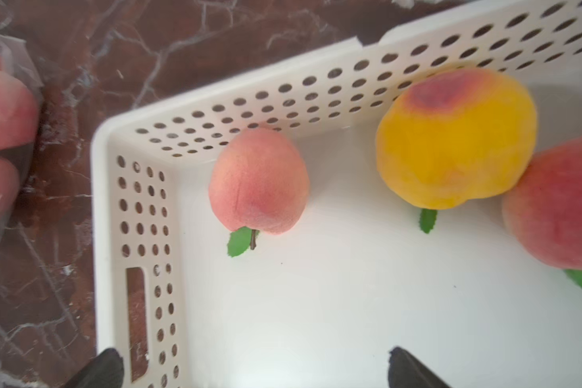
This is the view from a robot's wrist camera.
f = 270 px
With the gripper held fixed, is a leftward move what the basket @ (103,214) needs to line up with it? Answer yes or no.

No.

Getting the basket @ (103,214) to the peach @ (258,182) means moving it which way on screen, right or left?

right

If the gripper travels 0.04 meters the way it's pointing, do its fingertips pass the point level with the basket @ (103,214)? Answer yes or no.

No.

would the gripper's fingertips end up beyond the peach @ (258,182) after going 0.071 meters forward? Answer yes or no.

No.

